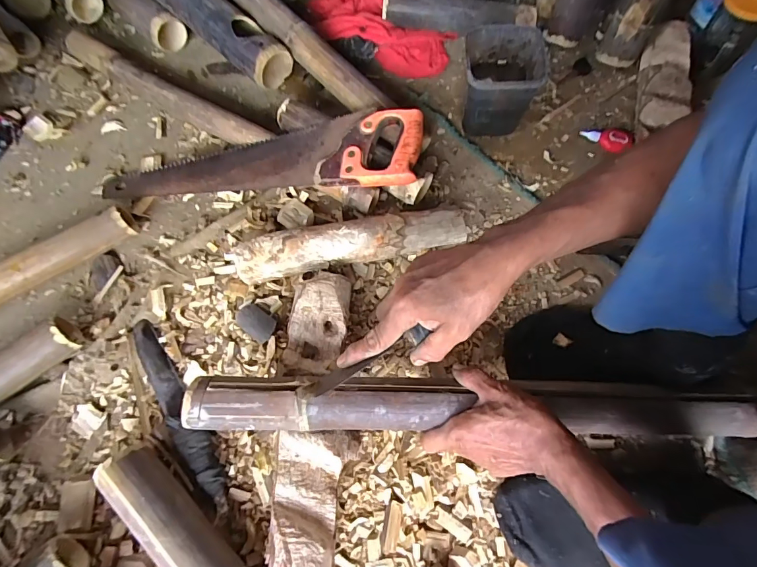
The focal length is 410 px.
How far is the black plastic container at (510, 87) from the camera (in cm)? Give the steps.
Edge pixels: (503, 24), (503, 135)
True span ~ 17.7 cm
Span in pixels = 135 - 24 = 111 px
Depth = focal length * true span / span in pixels = 410 * 17.7 / 111 = 65.4 cm
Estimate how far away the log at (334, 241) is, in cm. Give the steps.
Edge pixels: (227, 259), (465, 216)
True span ~ 34.2 cm
Span in pixels = sqrt((465 - 227)**2 + (259 - 216)**2) = 242 px
Depth = focal length * true span / span in pixels = 410 * 34.2 / 242 = 57.9 cm
